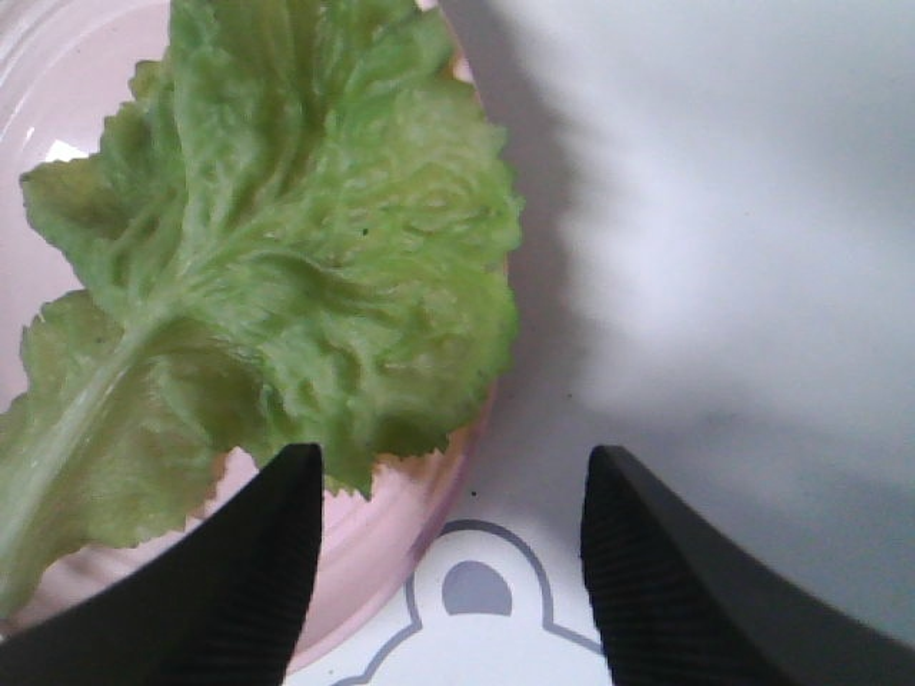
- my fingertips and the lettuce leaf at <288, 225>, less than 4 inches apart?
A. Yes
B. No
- A
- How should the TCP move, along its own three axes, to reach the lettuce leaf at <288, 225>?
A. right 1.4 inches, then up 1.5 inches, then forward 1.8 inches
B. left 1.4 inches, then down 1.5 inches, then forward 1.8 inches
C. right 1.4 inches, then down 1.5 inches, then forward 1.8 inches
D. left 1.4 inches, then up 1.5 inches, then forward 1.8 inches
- D
